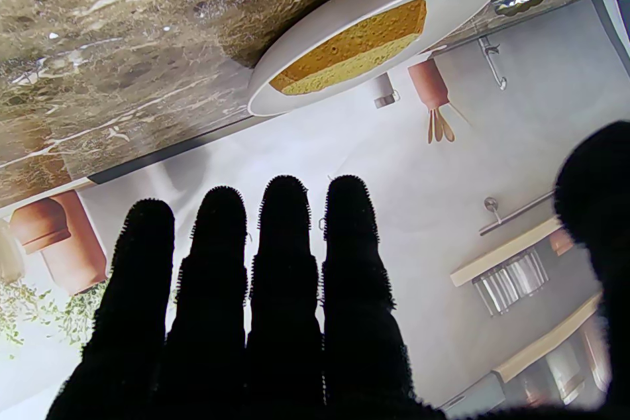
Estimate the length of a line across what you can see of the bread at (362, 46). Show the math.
Actual span ≈ 15.9 cm
Endpoints: (281, 91), (426, 12)
Span in the image = √((426 - 281)² + (91 - 12)²) = 165 px
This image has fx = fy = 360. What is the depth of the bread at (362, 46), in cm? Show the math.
Depth = focal length · actual span / span in the image = 360 · 15.9 / 165 = 34.7 cm
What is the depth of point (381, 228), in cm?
71.9
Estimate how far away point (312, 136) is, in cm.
71.5
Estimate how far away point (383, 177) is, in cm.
73.5
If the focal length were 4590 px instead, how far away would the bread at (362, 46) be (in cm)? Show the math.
Depth = focal length · actual span / span in the image = 4590 · 15.9 / 165 = 442.3 cm
